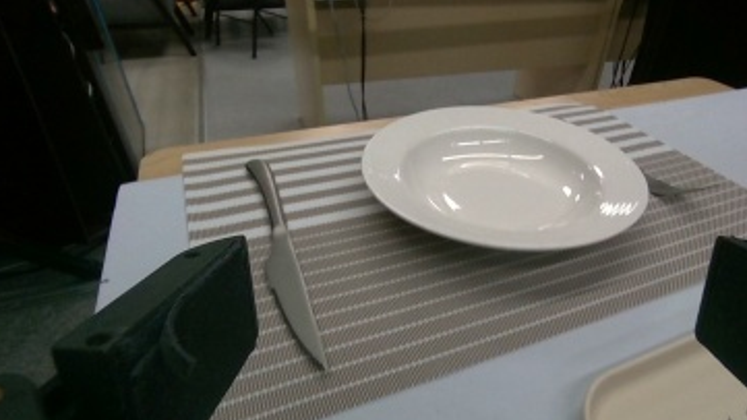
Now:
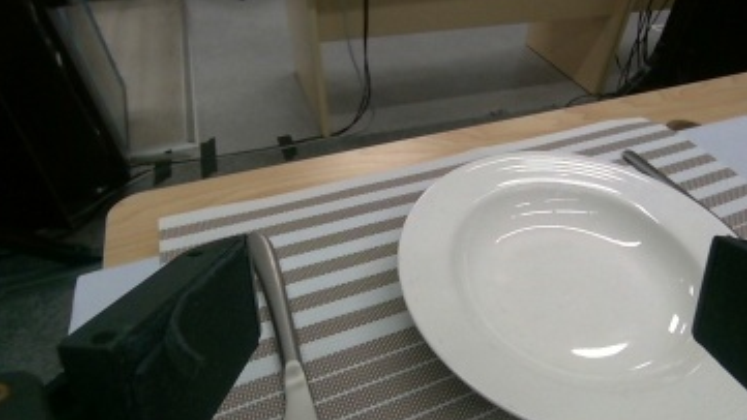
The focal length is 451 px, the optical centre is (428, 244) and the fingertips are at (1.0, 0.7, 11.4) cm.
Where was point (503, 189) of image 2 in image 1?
[444, 127]
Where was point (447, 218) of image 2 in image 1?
[401, 141]
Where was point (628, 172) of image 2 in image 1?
[537, 117]
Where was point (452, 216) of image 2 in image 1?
[405, 140]
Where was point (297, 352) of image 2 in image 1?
[284, 223]
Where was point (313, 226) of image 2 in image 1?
[303, 159]
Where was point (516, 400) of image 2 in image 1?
[453, 231]
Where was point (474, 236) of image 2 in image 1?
[422, 157]
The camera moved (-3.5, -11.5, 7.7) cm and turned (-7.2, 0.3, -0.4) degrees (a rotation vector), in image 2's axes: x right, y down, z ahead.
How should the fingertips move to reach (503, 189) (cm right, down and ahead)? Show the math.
Same point in image 1: (444, 127)
Lens distortion: small
With the camera's turn undone = (444, 127) rotated by (7.2, -0.3, 0.4) degrees = (443, 64)
Disparity in y = 64 − 189 = -125 px
Pixels from centre = 64 − 244 = -180 px
Depth = (focal length × move down − pixels from centre × move ahead) / disparity = (451 × (-11.5) − (-180) × 7.7) / (-125) = (-5186.5 − (-1386)) / (-125) = -3800.5 / (-125) = 30.4 cm
Right of the camera = (x − centre x) × depth / focal length = (503 − 428) × 30.4 / 451 = 5.1 cm
Down from the camera = (y − centre y) × depth / focal length = (189 − 244) × 30.4 / 451 = -3.7 cm
From the fingertips = (right, down, depth) − fingertips = (5.1, -3.7, 30.4) − (1.0, 0.7, 11.4) = (4.1, -4.4, 19.0) cm
Would closing now pinch that exact spot? no
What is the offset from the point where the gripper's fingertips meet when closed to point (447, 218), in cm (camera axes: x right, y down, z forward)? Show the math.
Same point in image 1: (401, 141)
Lens distortion: small
With the camera's turn undone = (401, 141) rotated by (7.2, -0.3, 0.4) degrees = (399, 79)
Disparity in y = 79 − 218 = -139 px
Pixels from centre = 79 − 244 = -165 px
Depth = (focal length × move down − pixels from centre × move ahead) / disparity = (451 × (-11.5) − (-165) × 7.7) / (-139) = (-5186.5 − (-1270.5)) / (-139) = -3916 / (-139) = 28.2 cm
Right of the camera = (x − centre x) × depth / focal length = (447 − 428) × 28.2 / 451 = 1.2 cm
Down from the camera = (y − centre y) × depth / focal length = (218 − 244) × 28.2 / 451 = -1.6 cm
From the fingertips = (right, down, depth) − fingertips = (1.2, -1.6, 28.2) − (1.0, 0.7, 11.4) = (0.2, -2.3, 16.8) cm
Would closing now pinch that exact spot? no
